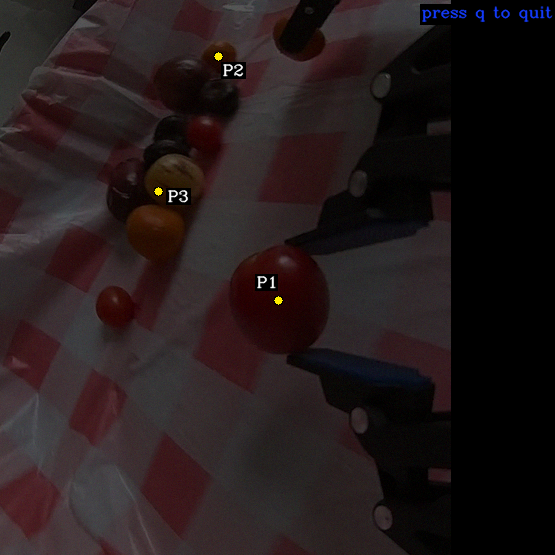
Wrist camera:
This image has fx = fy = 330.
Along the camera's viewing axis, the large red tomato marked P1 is 0.103 m out.
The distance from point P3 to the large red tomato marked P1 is 0.175 m.
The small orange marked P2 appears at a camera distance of 0.300 m.
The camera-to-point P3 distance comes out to 0.246 m.
